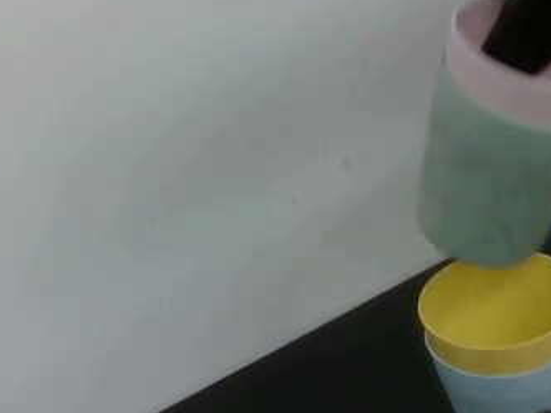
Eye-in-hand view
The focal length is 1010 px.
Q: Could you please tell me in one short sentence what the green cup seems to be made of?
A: It seems to be made of thin plastic or paper.
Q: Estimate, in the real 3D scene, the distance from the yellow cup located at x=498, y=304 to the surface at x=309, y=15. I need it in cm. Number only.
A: 21.2
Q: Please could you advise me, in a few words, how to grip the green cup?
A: Gently, without squashing its sides.
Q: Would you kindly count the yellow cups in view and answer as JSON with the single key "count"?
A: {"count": 1}
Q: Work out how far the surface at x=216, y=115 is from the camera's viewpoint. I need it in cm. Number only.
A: 62.4
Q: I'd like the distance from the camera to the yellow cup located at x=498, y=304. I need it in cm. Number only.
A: 54.4
